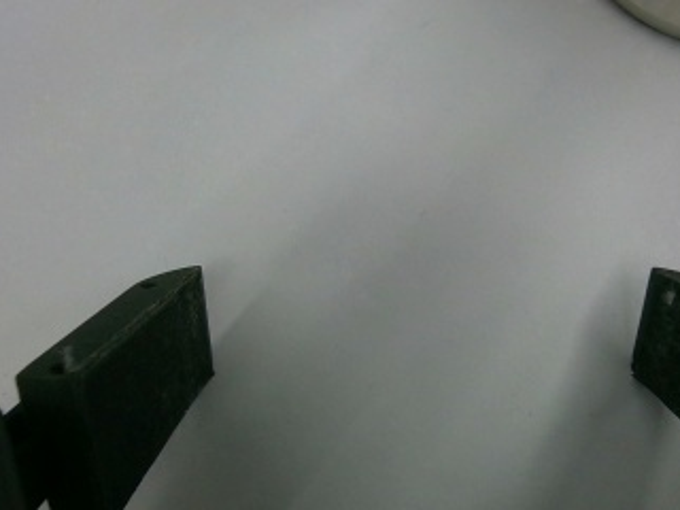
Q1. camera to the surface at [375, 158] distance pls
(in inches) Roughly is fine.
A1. approximately 5 in

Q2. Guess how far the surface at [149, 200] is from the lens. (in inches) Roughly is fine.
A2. approximately 5 in

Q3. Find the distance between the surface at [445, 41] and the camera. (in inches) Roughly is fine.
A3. approximately 5 in

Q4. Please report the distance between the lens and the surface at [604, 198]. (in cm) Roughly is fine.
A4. approximately 11 cm

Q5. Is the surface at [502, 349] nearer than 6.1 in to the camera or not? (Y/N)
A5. Y

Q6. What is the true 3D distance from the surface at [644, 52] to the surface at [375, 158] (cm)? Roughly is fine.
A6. approximately 9 cm

